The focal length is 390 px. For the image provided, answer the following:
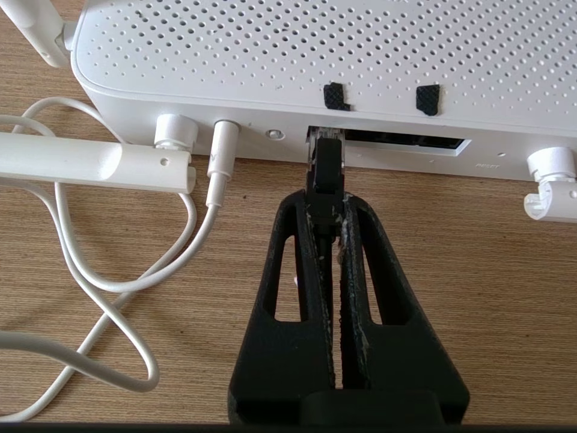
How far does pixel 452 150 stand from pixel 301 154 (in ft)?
0.178

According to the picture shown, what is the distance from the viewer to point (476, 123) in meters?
0.126

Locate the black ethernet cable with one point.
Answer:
(326,175)

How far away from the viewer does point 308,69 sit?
0.127m

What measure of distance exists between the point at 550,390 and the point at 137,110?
168mm

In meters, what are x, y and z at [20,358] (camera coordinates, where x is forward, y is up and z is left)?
(0.125, -0.046, 0.086)

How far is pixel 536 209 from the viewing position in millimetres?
134

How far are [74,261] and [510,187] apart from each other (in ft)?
0.528

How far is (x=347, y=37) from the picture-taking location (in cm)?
13.2

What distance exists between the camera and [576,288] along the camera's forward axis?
0.146m

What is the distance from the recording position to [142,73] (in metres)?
0.124

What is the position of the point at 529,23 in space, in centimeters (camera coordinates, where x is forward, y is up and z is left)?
(13.8, 6.8, -8.4)

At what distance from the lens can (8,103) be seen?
0.155 m

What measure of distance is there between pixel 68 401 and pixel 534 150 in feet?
0.574

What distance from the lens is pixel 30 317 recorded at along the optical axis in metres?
0.130
